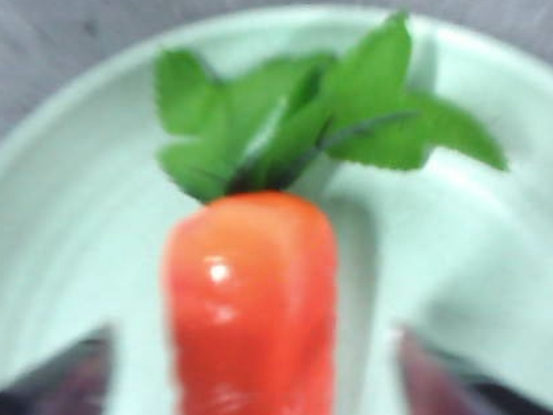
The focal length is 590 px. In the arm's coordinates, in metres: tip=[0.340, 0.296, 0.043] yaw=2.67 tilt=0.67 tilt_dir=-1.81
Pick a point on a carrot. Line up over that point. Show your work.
Carrot: at (254, 344)
Where the gripper would land: (257, 336)
Offset right in the picture: about 0.002 m
Offset up in the picture: about -0.004 m
Picture right, in the arm's axes = (cos(yaw), sin(yaw)) = (cos(2.67), sin(2.67)) = (-0.891, 0.454)
Picture up, in the arm's axes = (-sin(yaw), cos(yaw)) = (-0.454, -0.891)
Move = offset right * picture right + offset up * picture up = 0.002 * (-0.891, 0.454) + (-0.004) * (-0.454, -0.891) = (0.000, 0.004) m
Goal = tip + move = (0.340, 0.296) + (0.000, 0.004) = (0.340, 0.300) m
Distance to move = sqrt(0.000^2 + 0.004^2) = 0.004 m
Already lined up (within 0.02 m)? 0.004 < 0.02, so yes
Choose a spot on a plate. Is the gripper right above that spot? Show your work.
Plate: at (24, 250)
Where the gripper would land: (257, 336)
Offset right in the picture: about -0.074 m
Offset up in the picture: about 0.027 m
Picture right, in the arm's axes = (cos(yaw), sin(yaw)) = (cos(2.67), sin(2.67)) = (-0.891, 0.454)
Picture up, in the arm's axes = (-sin(yaw), cos(yaw)) = (-0.454, -0.891)
Move = offset right * picture right + offset up * picture up = -0.074 * (-0.891, 0.454) + 0.027 * (-0.454, -0.891) = (0.054, -0.058) m
Goal = tip + move = (0.340, 0.296) + (0.054, -0.058) = (0.394, 0.238) m
Distance to move = sqrt(0.054^2 + (-0.058)^2) = 0.079 m
Lined up (within 0.02 m)? 0.079 >= 0.02, so no
